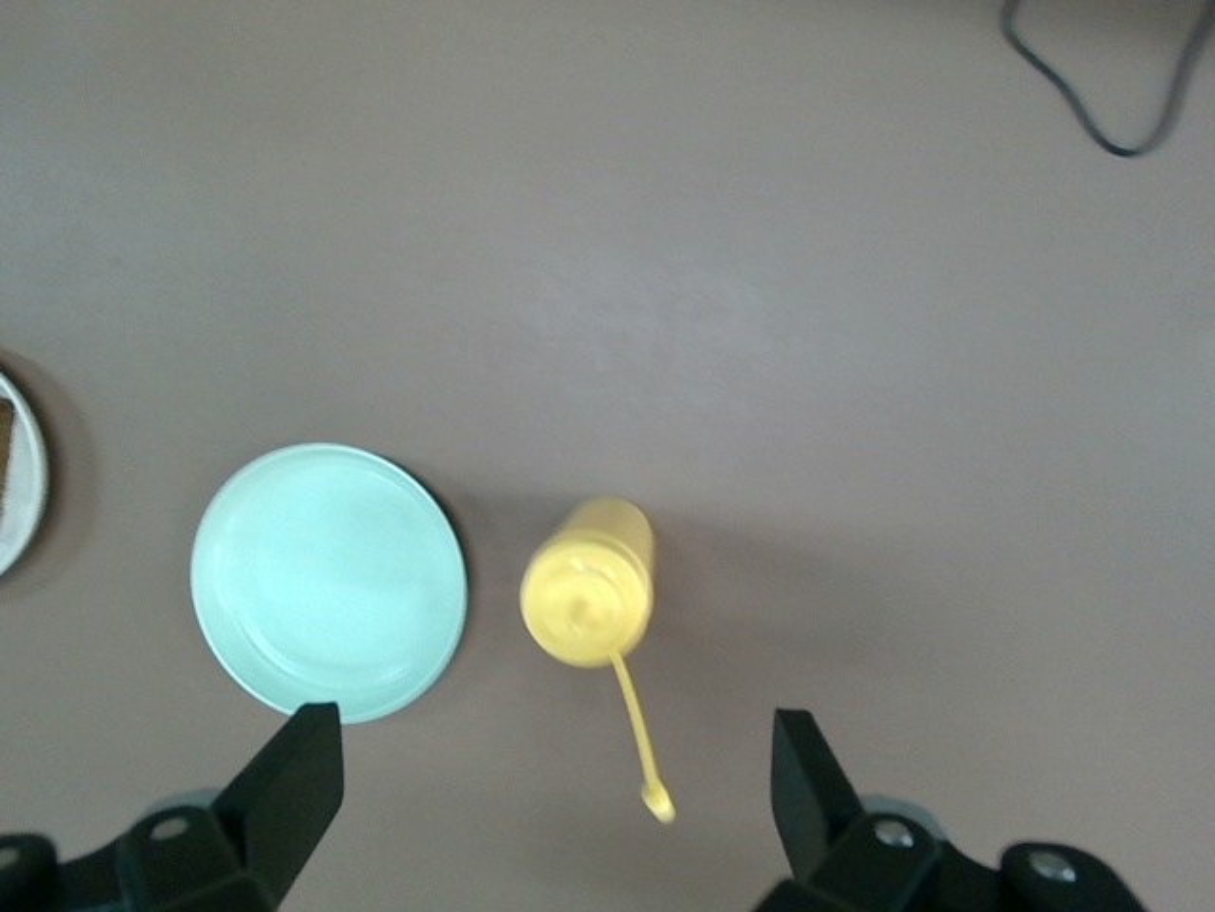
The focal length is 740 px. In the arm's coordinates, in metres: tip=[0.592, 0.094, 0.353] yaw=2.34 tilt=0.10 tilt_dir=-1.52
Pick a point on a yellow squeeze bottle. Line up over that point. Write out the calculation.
Yellow squeeze bottle: pixel (589, 588)
Where the gripper would land: (617, 564)
Offset right in the picture ≈ -0.013 m
Offset up in the picture ≈ -0.011 m
Picture right, in the arm's axes = (cos(yaw), sin(yaw)) = (cos(2.34), sin(2.34)) = (-0.696, 0.718)
Picture up, in the arm's axes = (-sin(yaw), cos(yaw)) = (-0.718, -0.696)
Move = offset right · picture right + offset up · picture up = -0.013 · (-0.696, 0.718) + (-0.011) · (-0.718, -0.696) = (0.017, -0.002) m
New position = tip + move = (0.592, 0.094) + (0.017, -0.002) = (0.609, 0.092) m
Distance to move = √(0.017² + (-0.002)²) = 0.017 m
Lined up to begin with (within 0.02 m)? 0.017 < 0.02, so yes
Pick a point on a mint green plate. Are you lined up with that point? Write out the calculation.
Mint green plate: pixel (327, 569)
Where the gripper would land: (617, 564)
Offset right in the picture ≈ -0.220 m
Offset up in the picture ≈ -0.035 m
Picture right, in the arm's axes = (cos(yaw), sin(yaw)) = (cos(2.34), sin(2.34)) = (-0.696, 0.718)
Picture up, in the arm's axes = (-sin(yaw), cos(yaw)) = (-0.718, -0.696)
Move = offset right · picture right + offset up · picture up = -0.220 · (-0.696, 0.718) + (-0.035) · (-0.718, -0.696) = (0.178, -0.134) m
New position = tip + move = (0.592, 0.094) + (0.178, -0.134) = (0.770, -0.040) m
Distance to move = √(0.178² + (-0.134)²) = 0.223 m
Lined up (within 0.02 m)? 0.223 ≥ 0.02, so no
